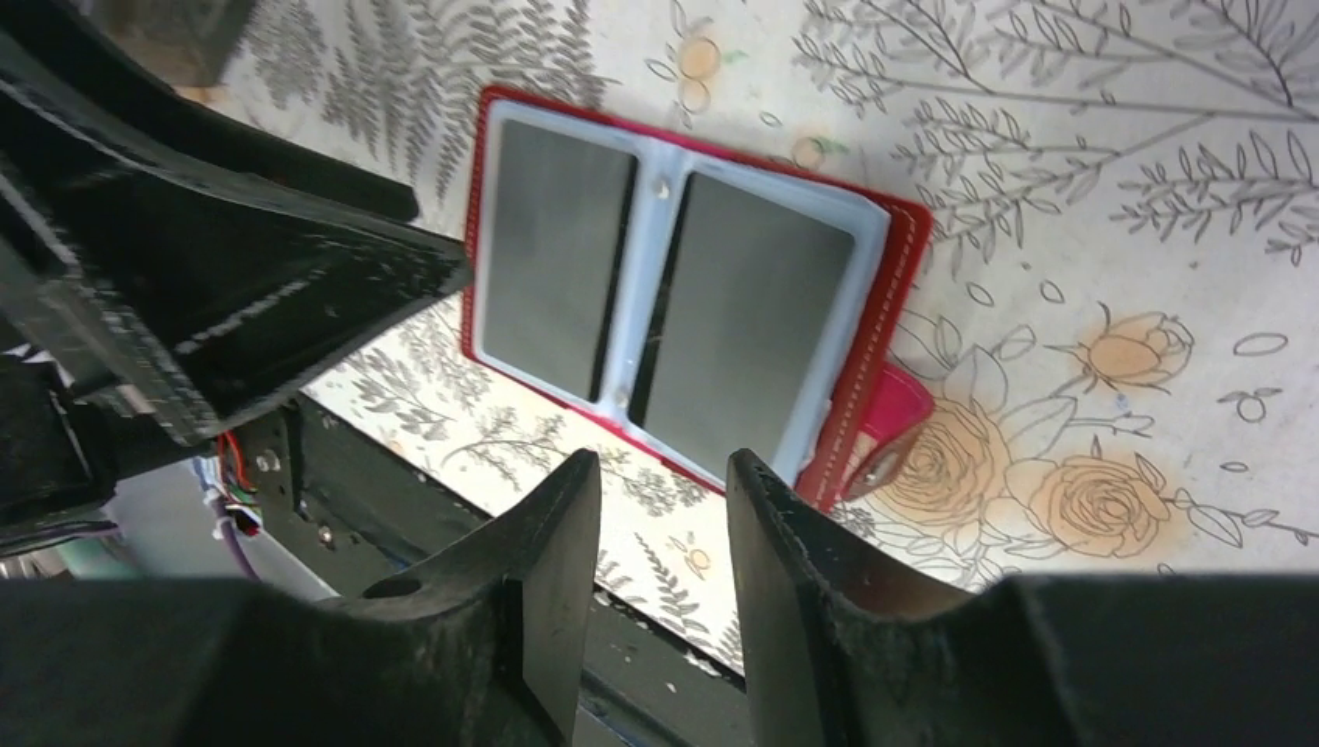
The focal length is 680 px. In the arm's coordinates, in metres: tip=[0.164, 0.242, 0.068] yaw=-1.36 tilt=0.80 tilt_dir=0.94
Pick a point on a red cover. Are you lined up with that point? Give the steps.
Red cover: pixel (826, 475)
Spot straight below the gripper: (774, 395)
Offset right in the image: about 0.016 m
Offset up in the image: about -0.023 m
Image right, in the arm's axes = (cos(yaw), sin(yaw)) = (cos(-1.36), sin(-1.36)) = (0.209, -0.978)
Image up, in the arm's axes = (-sin(yaw), cos(yaw)) = (0.978, 0.209)
Move = offset right * image right + offset up * image up = 0.016 * (0.209, -0.978) + (-0.023) * (0.978, 0.209) = (-0.019, -0.020) m
New position = tip + move = (0.164, 0.242) + (-0.019, -0.020) = (0.145, 0.222) m
Distance to move = sqrt((-0.019)^2 + (-0.020)^2) = 0.028 m
Lined up (within 0.02 m)? 0.028 >= 0.02, so no
